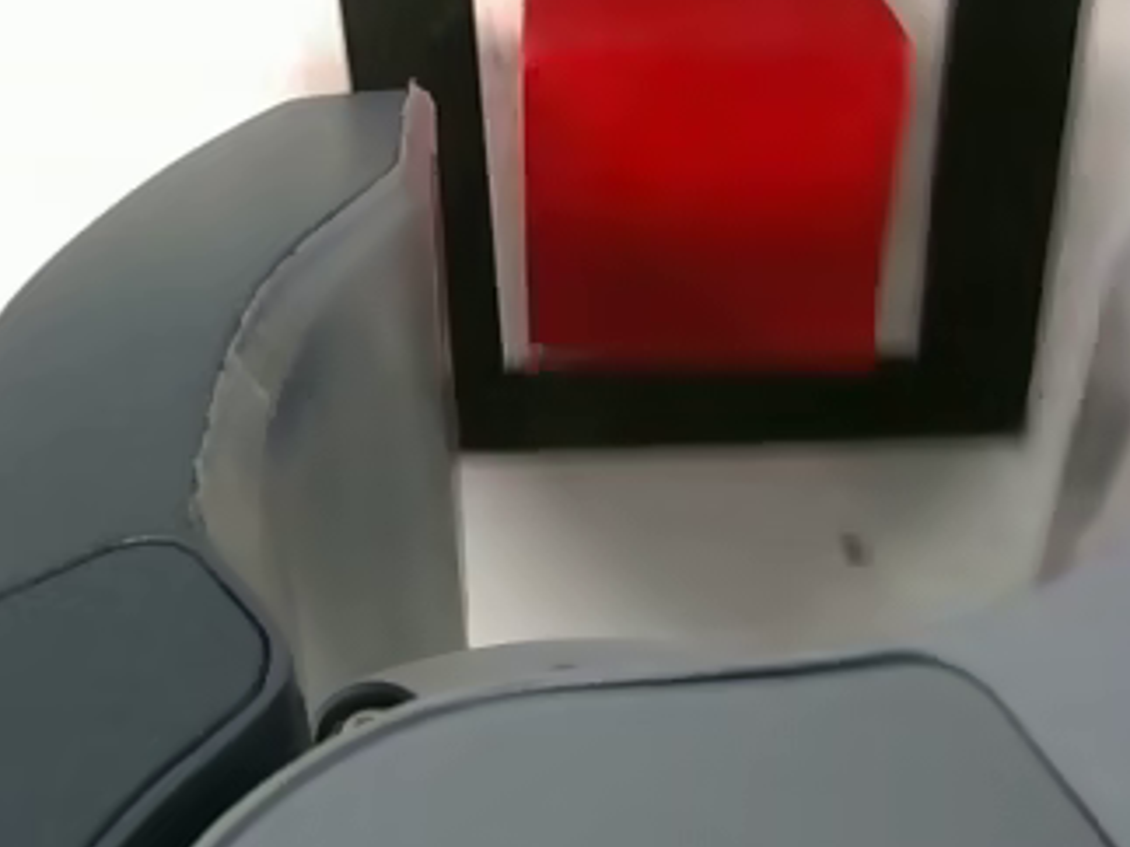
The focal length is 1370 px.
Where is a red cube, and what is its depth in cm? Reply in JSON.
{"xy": [711, 75], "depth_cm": 14.5}
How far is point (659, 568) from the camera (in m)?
0.23
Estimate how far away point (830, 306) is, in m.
0.15
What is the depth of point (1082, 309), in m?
0.20
